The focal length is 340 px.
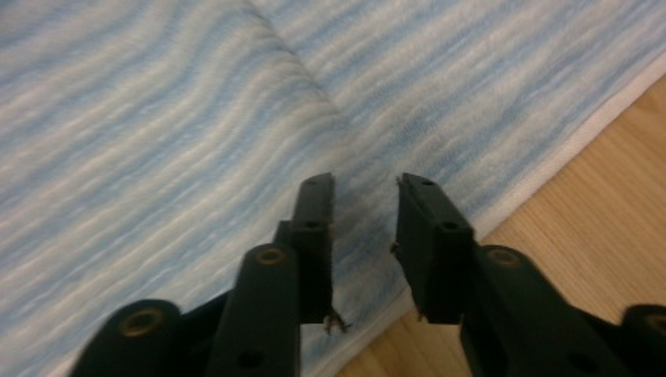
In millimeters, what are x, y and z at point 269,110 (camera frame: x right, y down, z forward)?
(-25, -31, 136)

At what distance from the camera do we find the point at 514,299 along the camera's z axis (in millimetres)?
59

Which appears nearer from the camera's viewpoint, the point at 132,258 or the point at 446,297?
the point at 446,297

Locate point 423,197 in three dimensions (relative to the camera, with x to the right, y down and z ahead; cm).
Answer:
(2.3, 0.2, 8.7)

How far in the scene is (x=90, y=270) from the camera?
0.403 ft

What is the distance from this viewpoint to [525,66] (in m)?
0.145

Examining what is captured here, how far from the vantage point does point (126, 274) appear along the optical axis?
12.3cm

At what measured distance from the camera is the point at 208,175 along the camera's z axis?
116 millimetres

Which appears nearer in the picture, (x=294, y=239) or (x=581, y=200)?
(x=294, y=239)

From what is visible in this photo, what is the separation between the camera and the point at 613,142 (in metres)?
0.139

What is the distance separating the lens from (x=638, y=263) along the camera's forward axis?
0.129 meters

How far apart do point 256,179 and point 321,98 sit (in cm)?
4.7

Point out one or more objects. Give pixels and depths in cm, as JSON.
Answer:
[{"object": "cloth", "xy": [156, 124], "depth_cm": 12.2}]

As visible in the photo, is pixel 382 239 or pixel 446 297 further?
pixel 382 239

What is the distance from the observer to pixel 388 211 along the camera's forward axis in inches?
4.53

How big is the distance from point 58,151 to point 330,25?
120 mm

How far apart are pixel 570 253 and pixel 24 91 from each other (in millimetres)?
223

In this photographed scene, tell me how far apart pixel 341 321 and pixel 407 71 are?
0.102 metres
